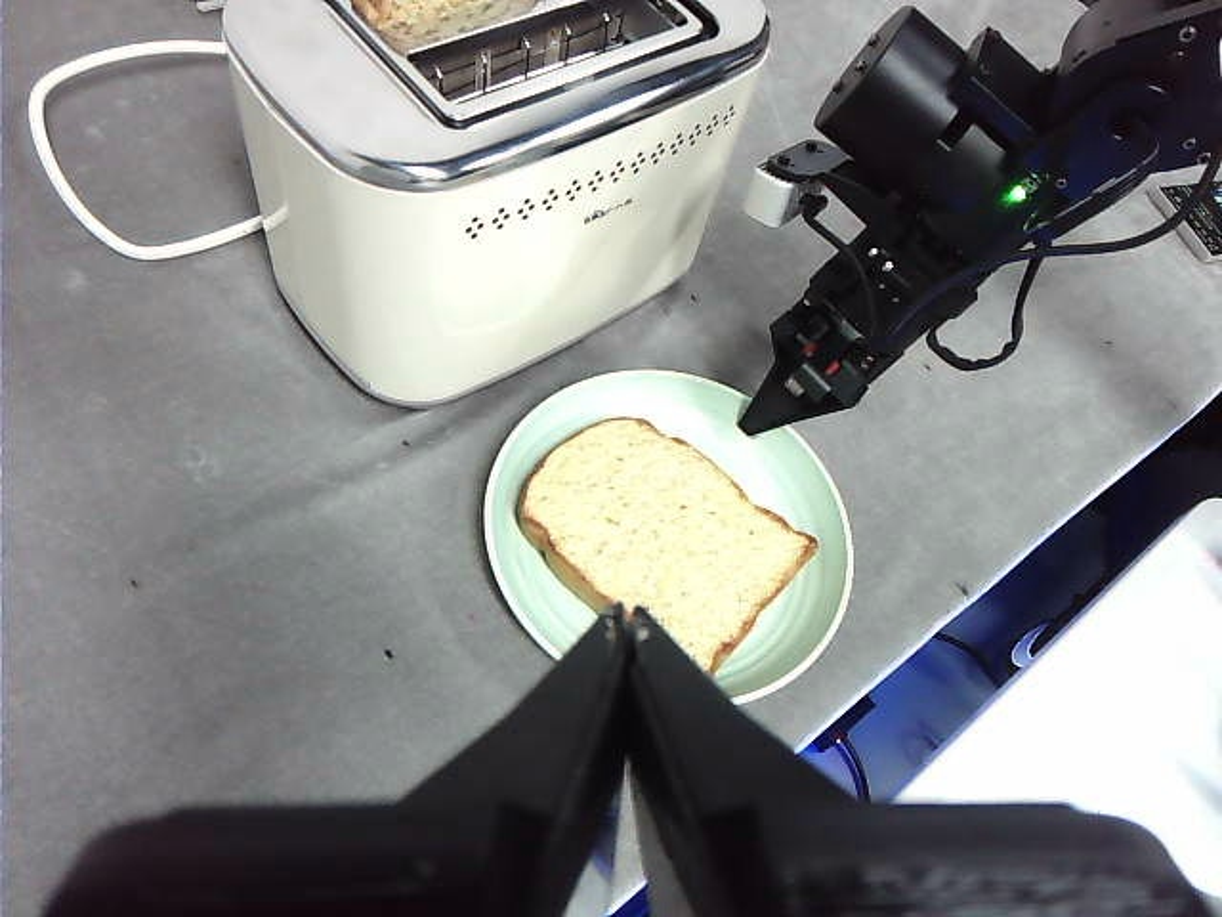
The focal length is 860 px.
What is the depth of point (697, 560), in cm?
45.5
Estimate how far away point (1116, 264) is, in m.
0.674
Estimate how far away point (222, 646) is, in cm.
41.2
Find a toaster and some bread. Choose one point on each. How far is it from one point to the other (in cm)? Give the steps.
Toaster: at (478, 195), depth ≈ 36.3 cm
Bread: at (631, 514), depth ≈ 46.4 cm
Difference across the image ≈ 15.4 cm
Depth difference = 46.4 - 36.3 = 10.1 cm
Straight-line distance = √(difference across the image² + depth difference²) = √(15.4² + 10.1²) = 18.4 cm
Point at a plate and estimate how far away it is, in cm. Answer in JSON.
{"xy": [774, 467], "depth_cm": 50.7}
